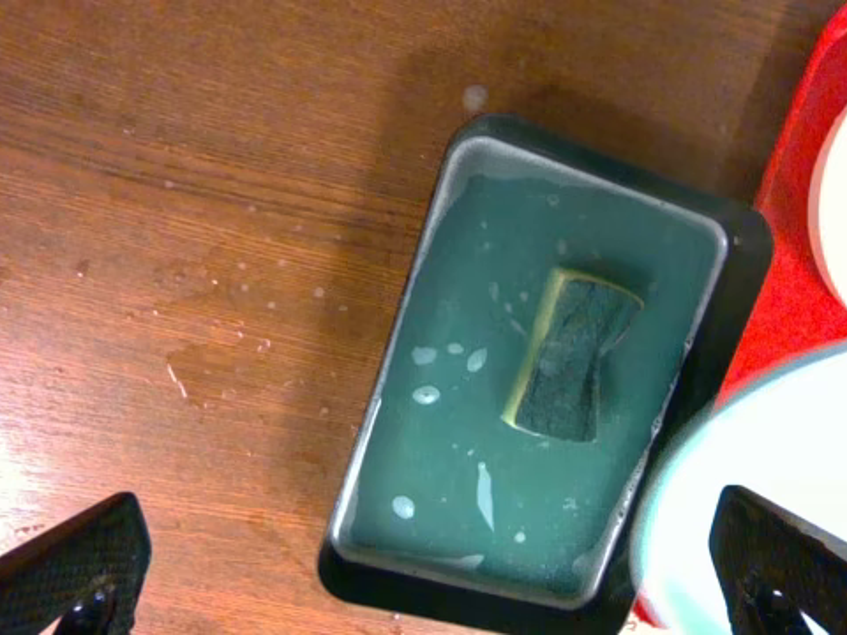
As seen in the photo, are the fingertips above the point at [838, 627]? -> Yes.
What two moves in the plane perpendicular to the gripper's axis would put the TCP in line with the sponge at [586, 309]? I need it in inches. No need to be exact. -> Right: 3in, then down: 3in.
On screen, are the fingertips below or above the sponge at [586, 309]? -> Below.
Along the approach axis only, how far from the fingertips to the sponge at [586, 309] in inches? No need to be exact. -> 9in.
